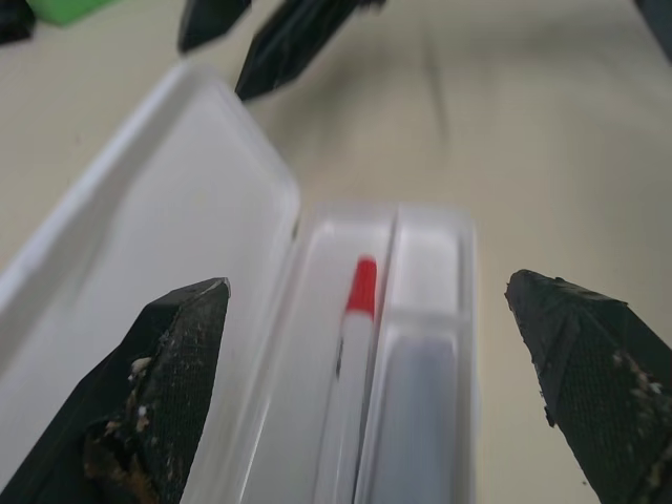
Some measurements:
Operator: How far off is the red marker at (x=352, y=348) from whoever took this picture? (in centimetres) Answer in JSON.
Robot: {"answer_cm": 18.2}
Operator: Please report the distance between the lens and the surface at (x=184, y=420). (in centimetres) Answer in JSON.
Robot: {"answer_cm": 7.4}
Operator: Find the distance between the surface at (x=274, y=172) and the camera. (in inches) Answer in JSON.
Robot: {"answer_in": 8.1}
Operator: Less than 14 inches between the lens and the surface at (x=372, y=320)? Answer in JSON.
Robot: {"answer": true}
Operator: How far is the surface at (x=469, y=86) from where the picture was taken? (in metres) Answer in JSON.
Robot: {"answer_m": 0.291}
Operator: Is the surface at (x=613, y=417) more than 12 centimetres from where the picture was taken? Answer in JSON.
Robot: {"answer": false}
